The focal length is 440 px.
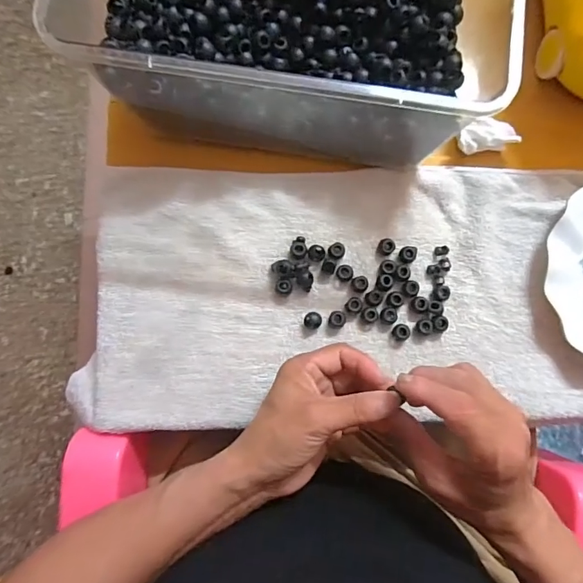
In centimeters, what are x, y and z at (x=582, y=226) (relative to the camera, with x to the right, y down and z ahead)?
(26.7, -5.9, 39.6)

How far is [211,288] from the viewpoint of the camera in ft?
1.310

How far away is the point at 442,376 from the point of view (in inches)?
11.27

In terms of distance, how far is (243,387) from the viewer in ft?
1.260

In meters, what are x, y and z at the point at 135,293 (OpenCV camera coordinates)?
(-0.136, 0.003, 0.396)

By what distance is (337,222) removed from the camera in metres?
0.411

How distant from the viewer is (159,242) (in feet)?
1.330

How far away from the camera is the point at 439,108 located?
284 mm

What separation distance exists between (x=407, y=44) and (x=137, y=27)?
0.700ft

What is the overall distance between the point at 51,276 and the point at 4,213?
16.9 cm

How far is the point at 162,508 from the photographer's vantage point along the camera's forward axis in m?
0.322

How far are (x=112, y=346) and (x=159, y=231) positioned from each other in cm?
10.9

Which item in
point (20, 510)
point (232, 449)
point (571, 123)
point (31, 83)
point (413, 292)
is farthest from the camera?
point (31, 83)

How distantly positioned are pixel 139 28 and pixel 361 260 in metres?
0.251

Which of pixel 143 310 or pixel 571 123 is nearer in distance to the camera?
pixel 143 310

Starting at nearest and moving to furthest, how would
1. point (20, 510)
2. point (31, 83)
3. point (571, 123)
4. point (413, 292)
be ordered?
point (413, 292) < point (571, 123) < point (20, 510) < point (31, 83)

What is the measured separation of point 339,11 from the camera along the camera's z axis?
0.390m

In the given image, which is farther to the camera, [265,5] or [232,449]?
[265,5]

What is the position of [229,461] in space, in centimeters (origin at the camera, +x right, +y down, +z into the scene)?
(-4.4, 12.2, 31.0)

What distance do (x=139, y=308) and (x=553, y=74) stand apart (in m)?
0.443

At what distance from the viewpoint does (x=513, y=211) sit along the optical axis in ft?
1.355

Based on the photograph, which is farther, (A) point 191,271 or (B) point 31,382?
(B) point 31,382

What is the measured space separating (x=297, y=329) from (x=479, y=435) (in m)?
0.180
